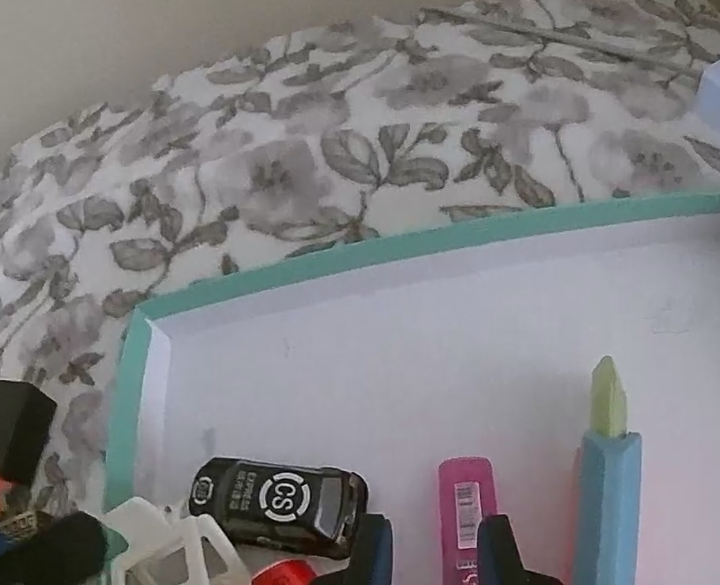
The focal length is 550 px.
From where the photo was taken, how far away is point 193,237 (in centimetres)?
31.4

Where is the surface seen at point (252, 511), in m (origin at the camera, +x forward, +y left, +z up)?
(0.176, 0.039, -0.074)

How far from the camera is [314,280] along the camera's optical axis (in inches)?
9.69

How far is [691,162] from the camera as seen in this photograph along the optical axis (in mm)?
254

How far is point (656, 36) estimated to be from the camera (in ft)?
1.09

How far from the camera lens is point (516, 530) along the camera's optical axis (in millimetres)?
174

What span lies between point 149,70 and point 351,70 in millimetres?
241

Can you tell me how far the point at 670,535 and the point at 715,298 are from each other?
0.357ft

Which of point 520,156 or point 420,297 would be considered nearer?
point 420,297

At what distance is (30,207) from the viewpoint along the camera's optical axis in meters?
0.42

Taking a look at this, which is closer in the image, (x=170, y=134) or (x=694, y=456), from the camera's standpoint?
(x=694, y=456)

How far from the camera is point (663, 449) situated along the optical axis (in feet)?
0.57

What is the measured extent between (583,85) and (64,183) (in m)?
0.41

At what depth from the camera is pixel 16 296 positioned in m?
0.35

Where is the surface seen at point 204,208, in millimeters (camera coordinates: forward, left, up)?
(326, 96, 54)

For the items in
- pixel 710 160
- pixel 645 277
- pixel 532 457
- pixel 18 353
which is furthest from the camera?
pixel 18 353

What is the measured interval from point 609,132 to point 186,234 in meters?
0.25

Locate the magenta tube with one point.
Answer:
(467, 560)
